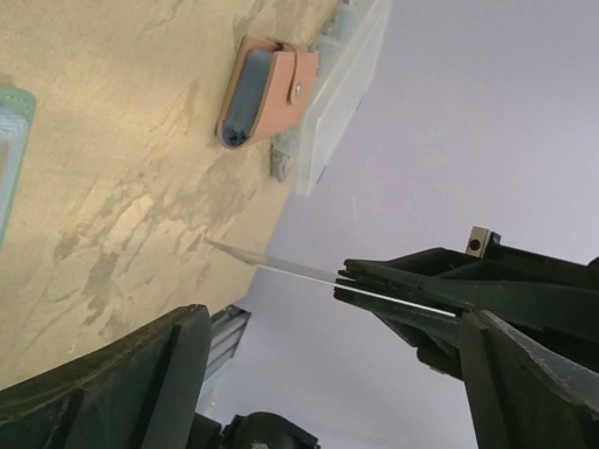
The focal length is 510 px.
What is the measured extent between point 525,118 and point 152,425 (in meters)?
0.69

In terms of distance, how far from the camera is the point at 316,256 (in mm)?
726

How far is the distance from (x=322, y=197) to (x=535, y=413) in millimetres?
645

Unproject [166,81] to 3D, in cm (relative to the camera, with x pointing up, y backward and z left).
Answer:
(7.3, -27.0, 6.7)

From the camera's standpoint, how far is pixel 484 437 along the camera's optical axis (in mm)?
114

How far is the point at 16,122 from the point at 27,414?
0.12 meters

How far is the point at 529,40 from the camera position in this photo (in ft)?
2.21

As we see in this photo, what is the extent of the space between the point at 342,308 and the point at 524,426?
63.7cm

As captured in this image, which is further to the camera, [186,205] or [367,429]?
[367,429]

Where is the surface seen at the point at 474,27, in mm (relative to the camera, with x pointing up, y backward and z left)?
(276, -685, -245)

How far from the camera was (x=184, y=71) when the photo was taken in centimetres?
28.3

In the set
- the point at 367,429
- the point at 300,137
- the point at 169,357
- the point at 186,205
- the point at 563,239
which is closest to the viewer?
the point at 169,357

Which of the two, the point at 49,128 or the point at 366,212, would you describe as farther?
the point at 366,212

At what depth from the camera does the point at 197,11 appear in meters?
0.27

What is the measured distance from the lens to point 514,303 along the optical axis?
0.20m

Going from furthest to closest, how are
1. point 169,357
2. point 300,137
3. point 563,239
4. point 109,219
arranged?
1. point 563,239
2. point 300,137
3. point 109,219
4. point 169,357

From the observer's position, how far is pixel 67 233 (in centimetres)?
24.6

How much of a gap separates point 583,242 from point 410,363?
295 millimetres

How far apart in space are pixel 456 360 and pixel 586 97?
583 millimetres

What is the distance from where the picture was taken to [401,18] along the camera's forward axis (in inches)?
27.69

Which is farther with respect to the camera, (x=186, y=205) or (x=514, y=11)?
(x=514, y=11)

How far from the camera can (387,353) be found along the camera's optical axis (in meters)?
0.71

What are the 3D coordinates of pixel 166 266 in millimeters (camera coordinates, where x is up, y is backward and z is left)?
(-30, -380, 95)
